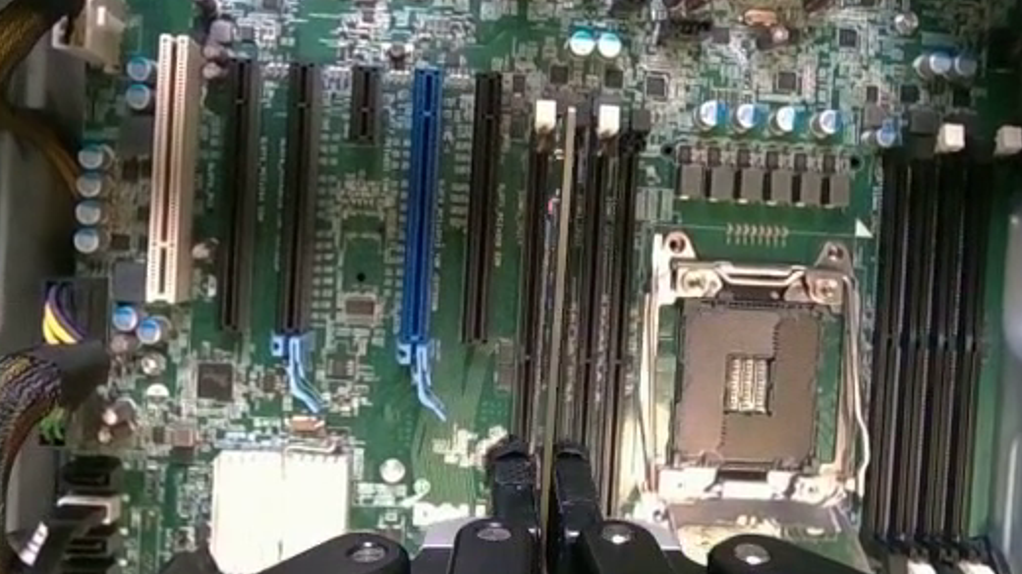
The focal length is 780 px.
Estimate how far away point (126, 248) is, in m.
0.26
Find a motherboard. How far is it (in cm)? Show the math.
Position in the image: (419, 207)
Edges: (73, 278), (890, 247)
Size in pixels = sqrt((890 - 73)^2 + (278 - 247)^2) = 818 px
Actual size ≈ 27.7 cm
Depth = focal length * actual size / size in pixels = 780 * 27.7 / 818 = 26.4 cm
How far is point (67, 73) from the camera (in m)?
0.26
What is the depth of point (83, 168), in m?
0.26
